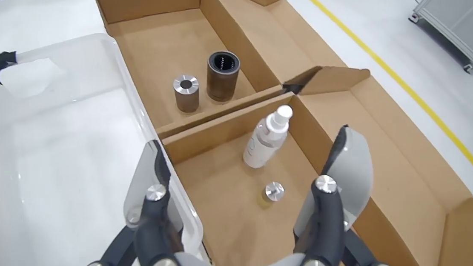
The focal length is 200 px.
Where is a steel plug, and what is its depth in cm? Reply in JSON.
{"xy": [187, 93], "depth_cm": 30.7}
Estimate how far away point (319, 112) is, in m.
0.326
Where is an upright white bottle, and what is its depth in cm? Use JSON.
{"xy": [266, 140], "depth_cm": 24.5}
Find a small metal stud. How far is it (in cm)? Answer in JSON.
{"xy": [274, 191], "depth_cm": 26.7}
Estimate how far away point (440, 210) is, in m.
0.351
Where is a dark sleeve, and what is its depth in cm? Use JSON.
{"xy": [222, 76], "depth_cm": 31.5}
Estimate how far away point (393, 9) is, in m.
2.404
